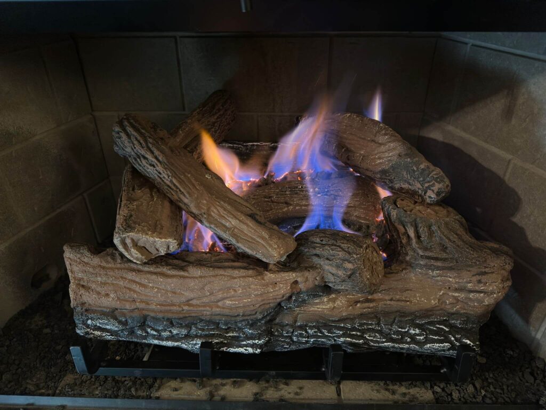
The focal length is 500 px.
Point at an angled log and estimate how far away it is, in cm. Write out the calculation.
Position in the image: (199, 189)
Opposite edges: (115, 126), (283, 257)
Apparent size = sqrt((283 - 115)^2 + (257 - 126)^2) = 213 px
Physical size: about 26.8 cm
Depth = focal length * physical size / apparent size = 500 * 26.8 / 213 = 62.9 cm
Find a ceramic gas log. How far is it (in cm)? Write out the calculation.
Position in the image: (304, 291)
Opposite edges: (74, 304), (507, 281)
Apparent size = sqrt((507 - 74)^2 + (304 - 281)^2) = 434 px
Physical size: about 54.4 cm
Depth = focal length * physical size / apparent size = 500 * 54.4 / 434 = 62.7 cm
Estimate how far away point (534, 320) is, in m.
0.69
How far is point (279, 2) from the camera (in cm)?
47.8
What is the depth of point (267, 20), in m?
0.49
